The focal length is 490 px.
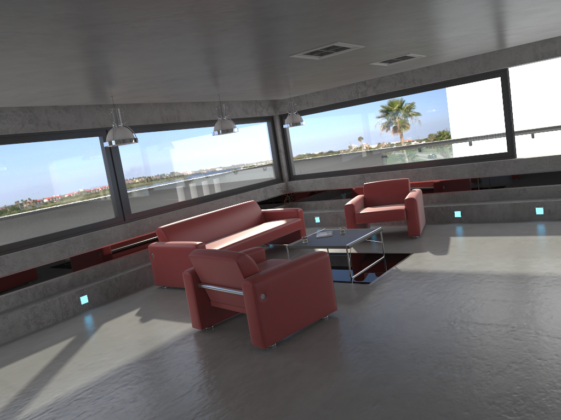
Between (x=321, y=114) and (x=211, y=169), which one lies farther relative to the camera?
(x=321, y=114)

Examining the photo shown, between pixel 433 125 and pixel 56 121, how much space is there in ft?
20.7

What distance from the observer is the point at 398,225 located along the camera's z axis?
8.98 meters

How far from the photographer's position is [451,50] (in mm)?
6181

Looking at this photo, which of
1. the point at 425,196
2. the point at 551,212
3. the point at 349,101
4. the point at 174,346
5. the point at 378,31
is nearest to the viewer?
the point at 378,31

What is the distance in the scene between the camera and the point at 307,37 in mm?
4097

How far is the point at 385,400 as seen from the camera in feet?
10.6

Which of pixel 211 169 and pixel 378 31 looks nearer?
pixel 378 31

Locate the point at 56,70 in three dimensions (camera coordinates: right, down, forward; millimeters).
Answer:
(-1787, -1111, 3871)

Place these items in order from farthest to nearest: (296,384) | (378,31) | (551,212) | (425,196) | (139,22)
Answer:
(425,196) > (551,212) > (378,31) > (296,384) > (139,22)

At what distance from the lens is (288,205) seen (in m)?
10.9

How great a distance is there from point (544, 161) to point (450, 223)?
1768mm

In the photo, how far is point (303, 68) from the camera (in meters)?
5.75

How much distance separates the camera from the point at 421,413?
9.98 ft

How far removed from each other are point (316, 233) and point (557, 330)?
380 cm

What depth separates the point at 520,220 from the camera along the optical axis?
7.82 m

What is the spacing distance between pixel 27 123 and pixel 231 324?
3855mm

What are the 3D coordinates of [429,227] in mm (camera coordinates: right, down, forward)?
(2585, 299, 8412)

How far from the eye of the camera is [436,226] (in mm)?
8372

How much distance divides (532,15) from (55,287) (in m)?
6.50

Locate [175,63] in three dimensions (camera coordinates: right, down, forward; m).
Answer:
(-0.94, -1.30, 4.32)

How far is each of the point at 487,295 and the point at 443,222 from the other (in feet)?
12.7

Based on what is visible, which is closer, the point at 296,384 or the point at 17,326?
the point at 296,384
